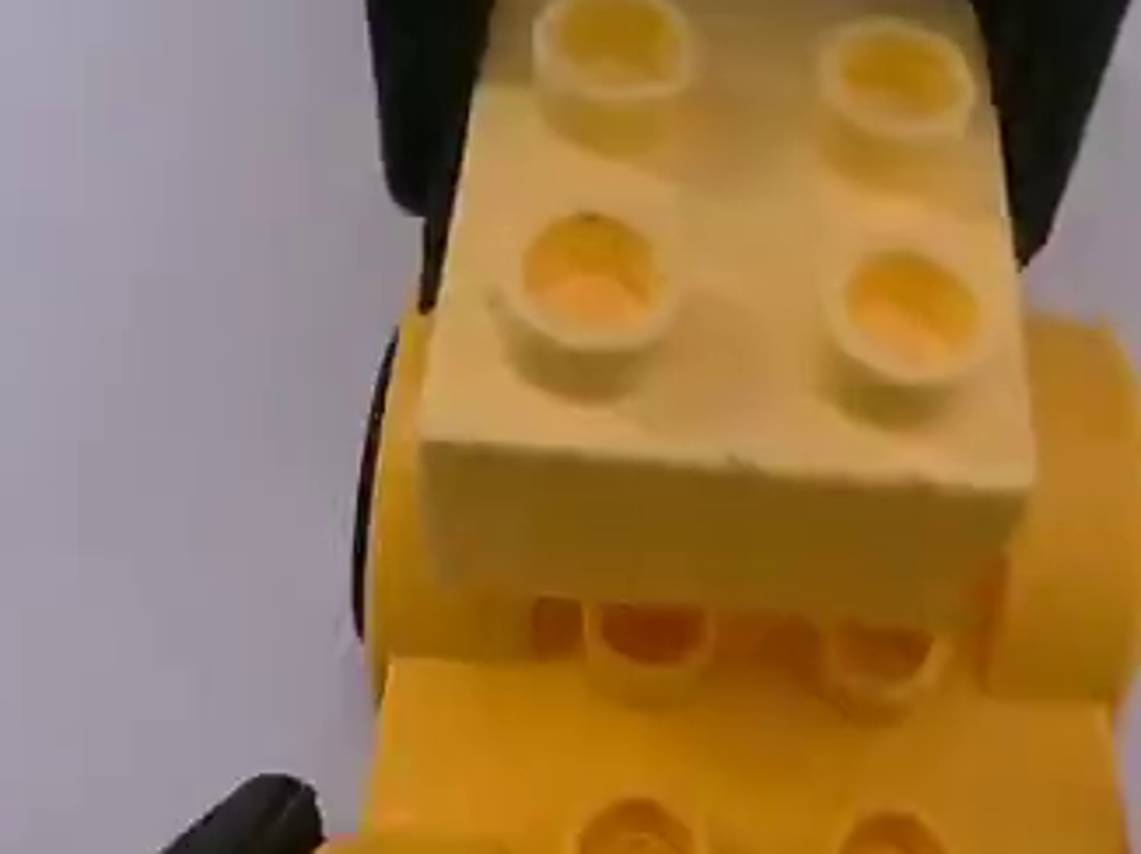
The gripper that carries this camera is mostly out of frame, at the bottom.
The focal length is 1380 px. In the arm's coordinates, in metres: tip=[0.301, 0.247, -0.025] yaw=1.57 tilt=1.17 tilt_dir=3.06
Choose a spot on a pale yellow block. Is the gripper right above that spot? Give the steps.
Pale yellow block: pixel (740, 225)
Spot straight below the gripper: (763, 848)
Offset right in the image ≈ -0.008 m
Offset up in the image ≈ 0.020 m
Image right, in the arm's axes = (cos(yaw), sin(yaw)) = (cos(1.57), sin(1.57)) = (0.001, 1.000)
Image up, in the arm's axes = (-sin(yaw), cos(yaw)) = (-1.000, 0.001)
Move = offset right × image right + offset up × image up = -0.008 × (0.001, 1.000) + 0.020 × (-1.000, 0.001) = (-0.020, -0.008) m
Goal = tip + move = (0.301, 0.247) + (-0.020, -0.008) = (0.281, 0.239) m
Length of the move = √((-0.020)² + (-0.008)²) = 0.022 m
Lined up (within 0.02 m)? 0.022 ≥ 0.02, so no
